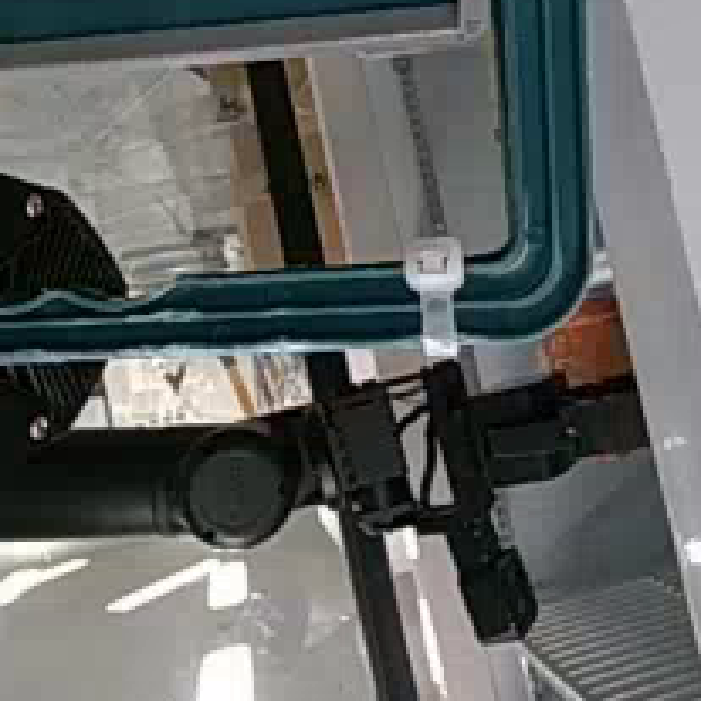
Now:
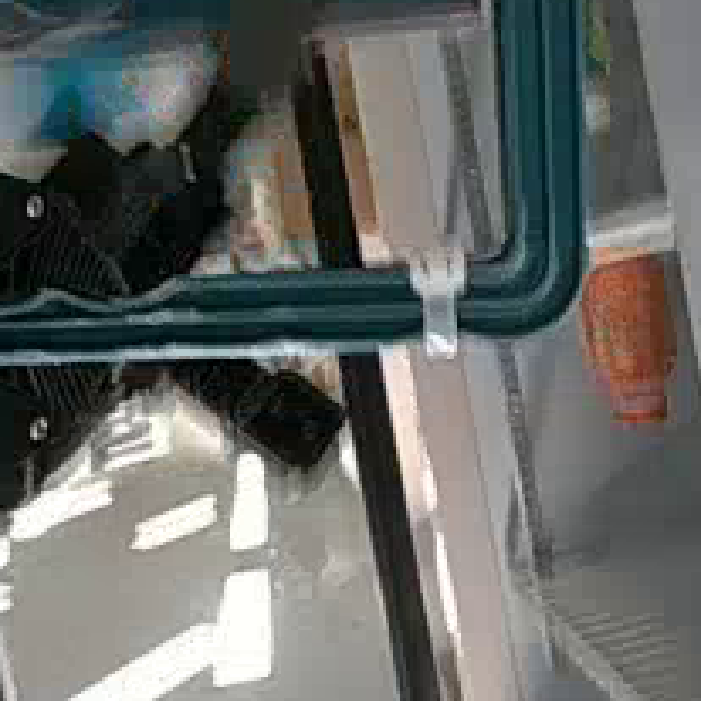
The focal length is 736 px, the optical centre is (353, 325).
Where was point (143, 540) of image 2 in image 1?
[119, 602]
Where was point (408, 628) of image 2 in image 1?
[394, 686]
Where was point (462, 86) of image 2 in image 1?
[424, 147]
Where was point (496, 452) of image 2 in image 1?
hidden
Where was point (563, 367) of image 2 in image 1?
hidden
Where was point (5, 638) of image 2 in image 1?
out of view
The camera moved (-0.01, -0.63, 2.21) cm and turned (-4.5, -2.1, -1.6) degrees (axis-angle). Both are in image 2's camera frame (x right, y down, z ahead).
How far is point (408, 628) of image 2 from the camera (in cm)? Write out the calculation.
Match in image 1: (394, 686)
Lens distortion: small
Corrected for the turn = (394, 686) rotated by (4.5, 2.1, 1.6) degrees = (410, 619)
Parallax in y = 619 − 628 = -9 px, too small to triangulate
Depth by eye ≈ 69.7 cm
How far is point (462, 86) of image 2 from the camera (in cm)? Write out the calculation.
Match in image 1: (424, 147)
Lens distortion: small
Corrected for the turn = (424, 147) rotated by (4.5, 2.1, 1.6) degrees = (459, 86)
Parallax in x = 459 − 462 = -3 px, too small to triangulate
Depth by eye ≈ 72.7 cm
